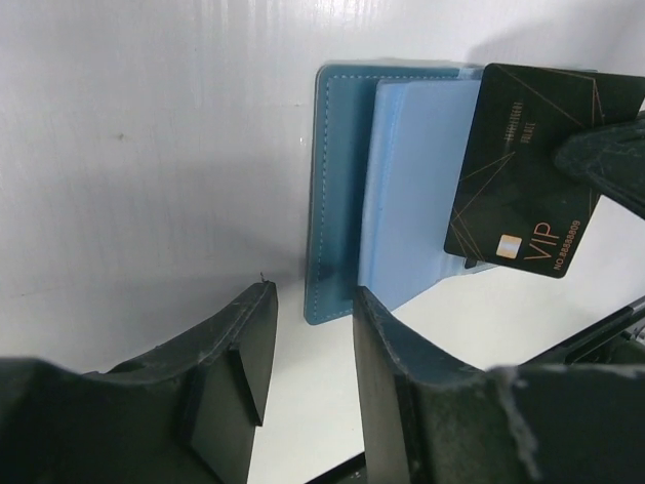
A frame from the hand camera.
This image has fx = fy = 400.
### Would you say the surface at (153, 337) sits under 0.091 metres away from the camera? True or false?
False

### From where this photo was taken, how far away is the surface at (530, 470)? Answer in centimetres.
About 2.9 centimetres

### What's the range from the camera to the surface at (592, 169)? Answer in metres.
About 0.145 metres

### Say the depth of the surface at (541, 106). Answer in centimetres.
About 15.0 centimetres

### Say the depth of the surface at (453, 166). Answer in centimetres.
About 16.7 centimetres

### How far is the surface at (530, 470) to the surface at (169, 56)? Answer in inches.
About 4.4 inches

